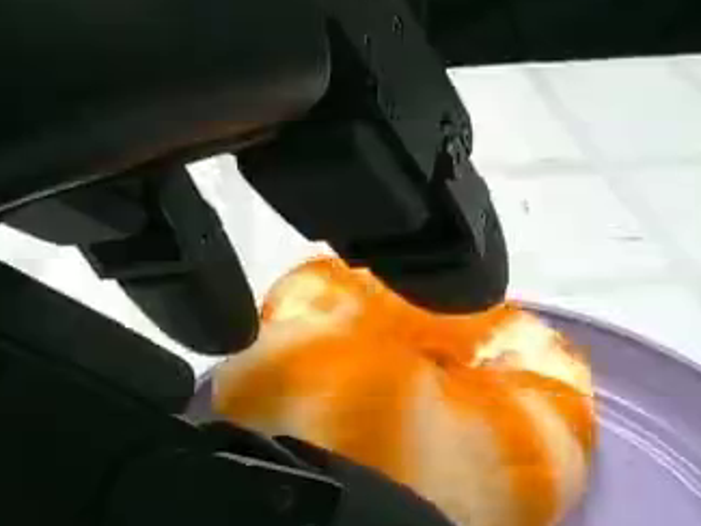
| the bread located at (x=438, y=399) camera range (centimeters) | 20.3 |
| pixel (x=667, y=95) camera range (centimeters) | 48.4 |
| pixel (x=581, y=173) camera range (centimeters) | 41.3 |
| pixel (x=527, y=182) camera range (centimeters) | 40.4 |
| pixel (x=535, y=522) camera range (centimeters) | 21.5 |
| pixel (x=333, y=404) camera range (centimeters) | 19.3 |
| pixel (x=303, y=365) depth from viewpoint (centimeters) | 19.8 |
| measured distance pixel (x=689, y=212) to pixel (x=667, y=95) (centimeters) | 12.1 |
